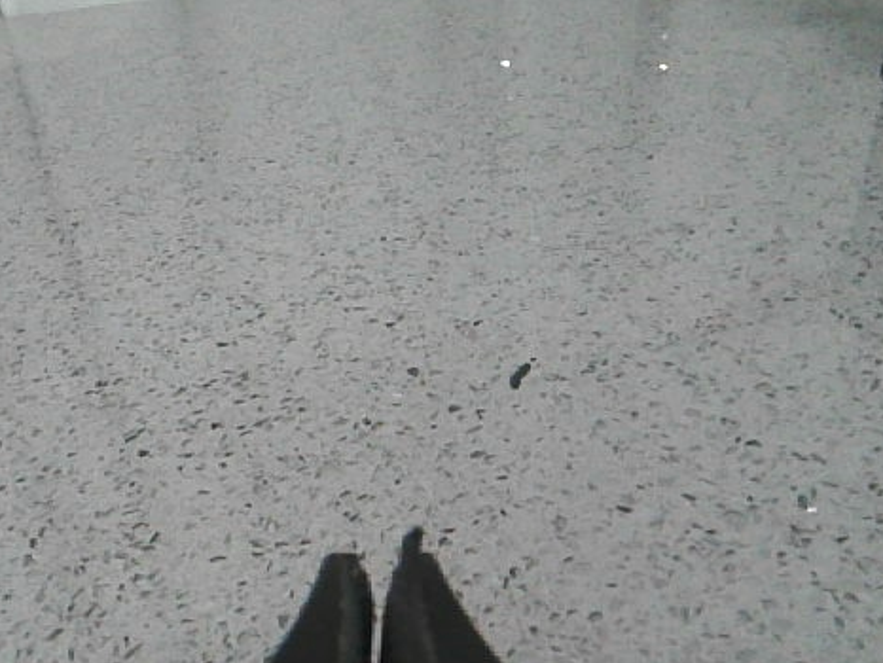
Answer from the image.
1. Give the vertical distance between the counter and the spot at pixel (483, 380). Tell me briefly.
Its height is 0mm.
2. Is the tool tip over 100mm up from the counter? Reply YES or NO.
NO.
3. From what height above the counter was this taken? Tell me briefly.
The camera is at 135mm.
